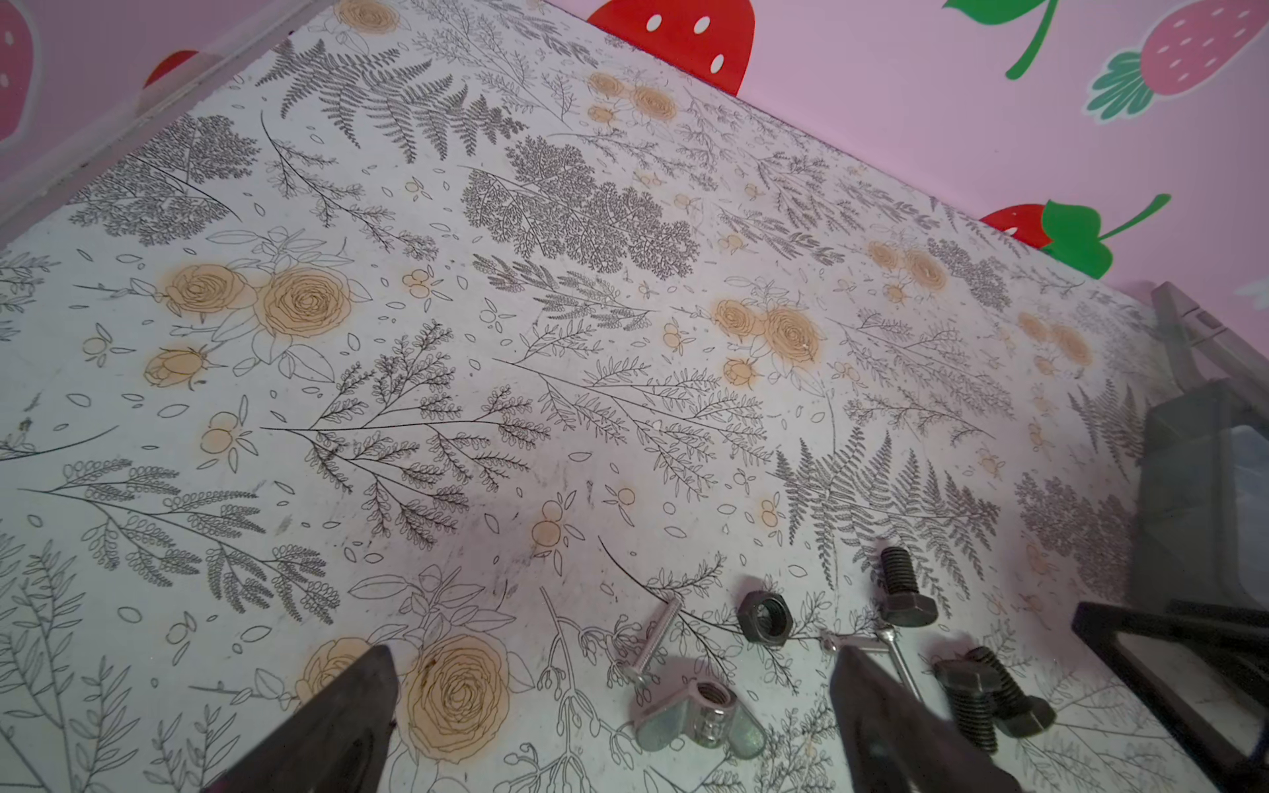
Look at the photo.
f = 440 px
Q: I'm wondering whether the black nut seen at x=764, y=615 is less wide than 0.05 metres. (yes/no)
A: yes
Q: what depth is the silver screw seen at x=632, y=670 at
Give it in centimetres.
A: 18 centimetres.
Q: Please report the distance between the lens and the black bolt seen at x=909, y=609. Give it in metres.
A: It's 0.21 metres away.
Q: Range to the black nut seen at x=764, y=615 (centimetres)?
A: 21 centimetres or so.
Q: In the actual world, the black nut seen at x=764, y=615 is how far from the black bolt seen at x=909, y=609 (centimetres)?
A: The distance is about 7 centimetres.
